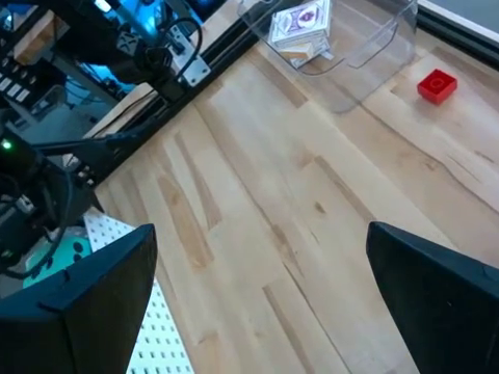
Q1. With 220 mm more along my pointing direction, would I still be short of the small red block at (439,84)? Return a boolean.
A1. True

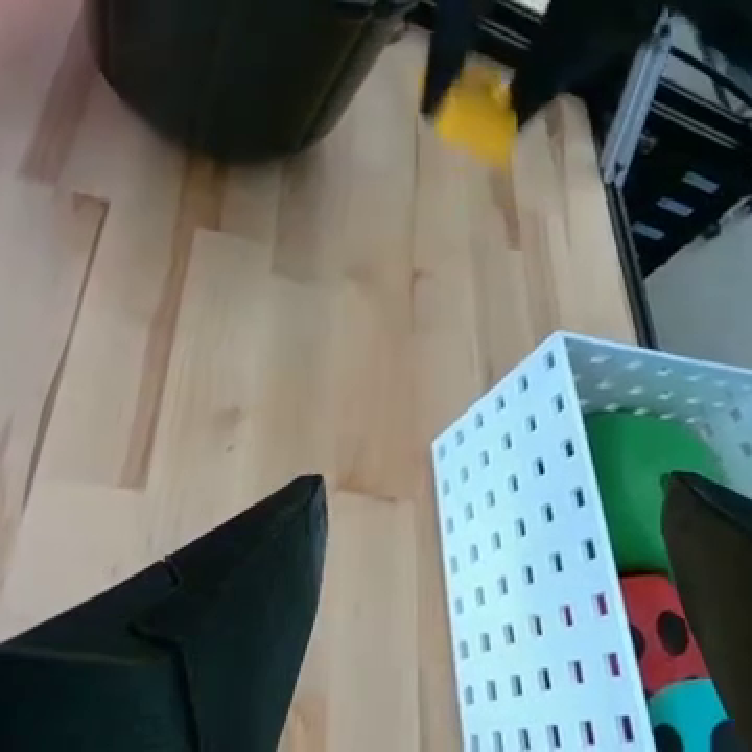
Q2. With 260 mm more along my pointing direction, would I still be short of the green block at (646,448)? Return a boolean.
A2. False

